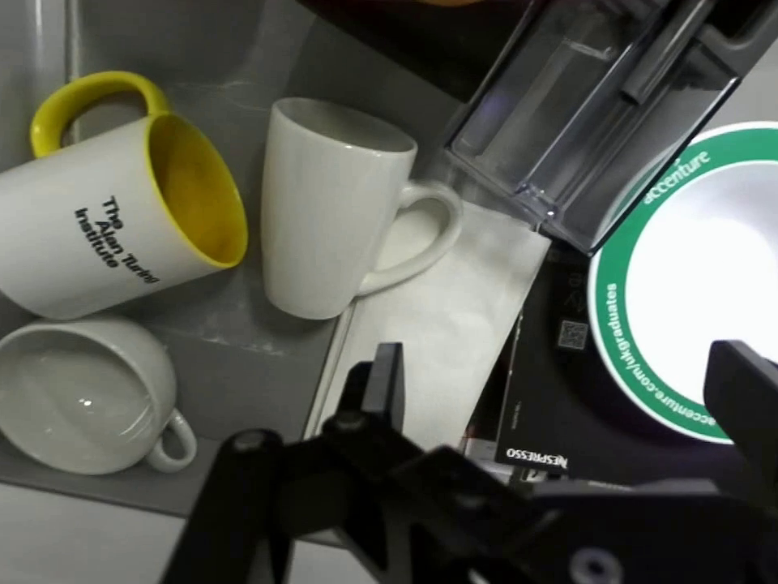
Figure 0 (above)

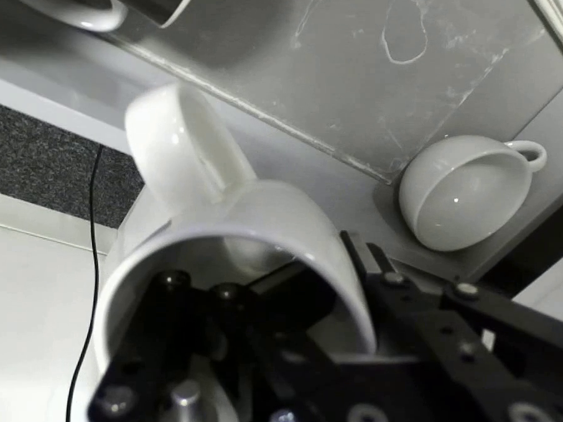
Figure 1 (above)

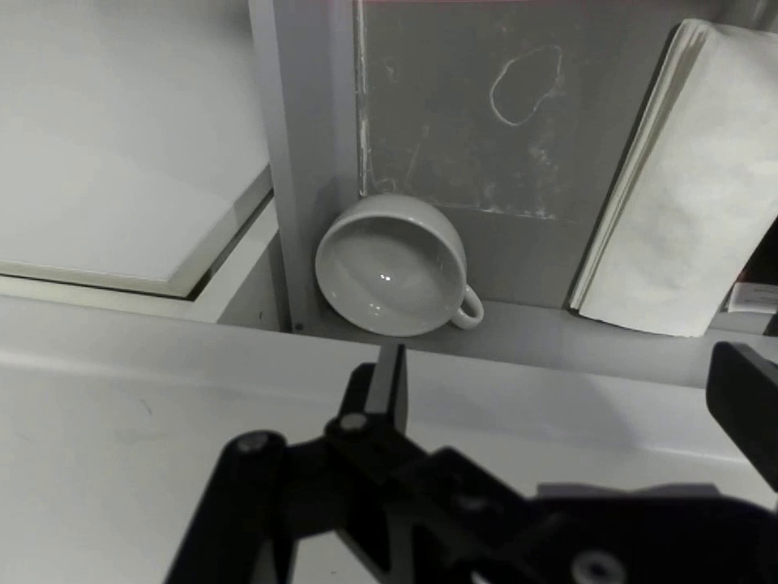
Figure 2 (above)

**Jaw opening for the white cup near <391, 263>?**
99 millimeters

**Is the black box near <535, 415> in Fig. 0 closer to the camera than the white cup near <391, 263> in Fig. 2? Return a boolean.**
true

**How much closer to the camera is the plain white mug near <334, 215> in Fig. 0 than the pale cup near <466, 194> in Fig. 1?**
104 millimeters

